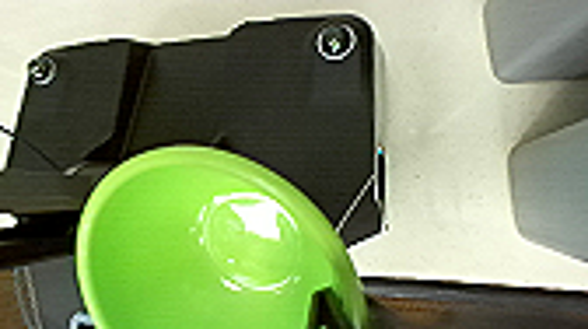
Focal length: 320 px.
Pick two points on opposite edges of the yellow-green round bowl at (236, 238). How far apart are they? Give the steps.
True size ≈ 11.0 cm
Edges: (78, 238), (341, 238)
Size in pixels = 341 - 78 = 263 px
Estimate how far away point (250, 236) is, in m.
0.157
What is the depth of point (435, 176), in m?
0.687
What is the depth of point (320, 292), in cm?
12.5
